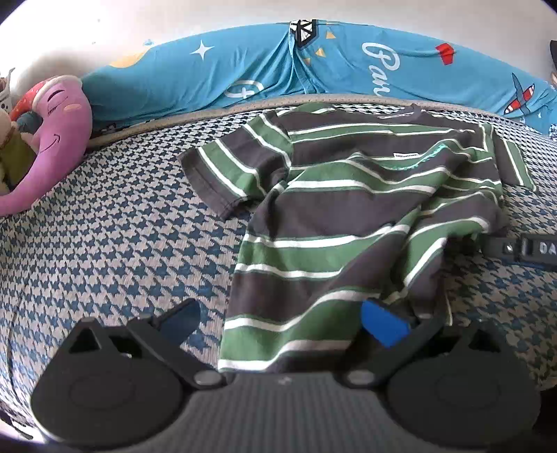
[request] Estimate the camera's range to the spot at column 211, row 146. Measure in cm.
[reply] The depth is 35.0 cm.
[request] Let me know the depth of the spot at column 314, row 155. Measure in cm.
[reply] Its depth is about 30.2 cm.
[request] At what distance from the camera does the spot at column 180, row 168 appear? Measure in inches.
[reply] Maybe 13.0 in.
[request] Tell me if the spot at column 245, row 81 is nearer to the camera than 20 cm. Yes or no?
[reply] No.
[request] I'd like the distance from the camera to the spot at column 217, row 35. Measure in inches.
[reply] It's about 15.2 in away.
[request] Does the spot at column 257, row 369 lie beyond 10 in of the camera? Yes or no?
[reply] No.
